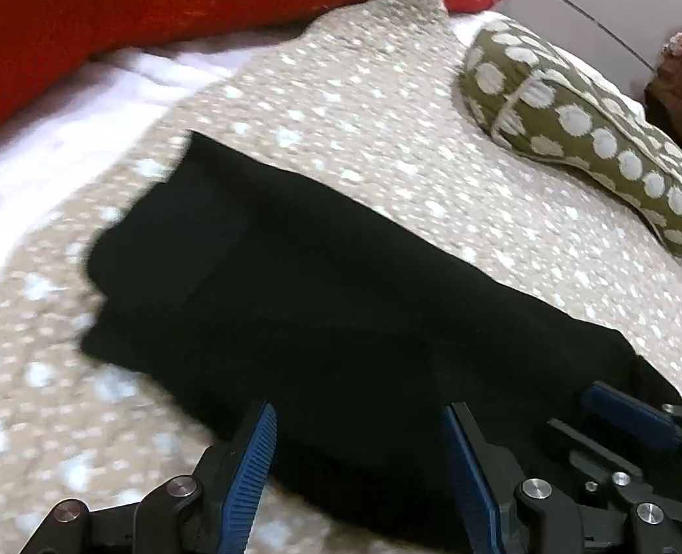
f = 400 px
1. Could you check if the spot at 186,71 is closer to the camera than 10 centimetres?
no
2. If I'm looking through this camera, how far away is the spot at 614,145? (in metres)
~0.348 metres
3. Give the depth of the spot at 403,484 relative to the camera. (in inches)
~5.5 inches
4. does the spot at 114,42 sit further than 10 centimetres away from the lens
yes
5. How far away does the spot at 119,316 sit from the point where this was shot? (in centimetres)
~13.6 centimetres
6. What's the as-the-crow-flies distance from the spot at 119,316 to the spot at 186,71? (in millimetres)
~232 millimetres
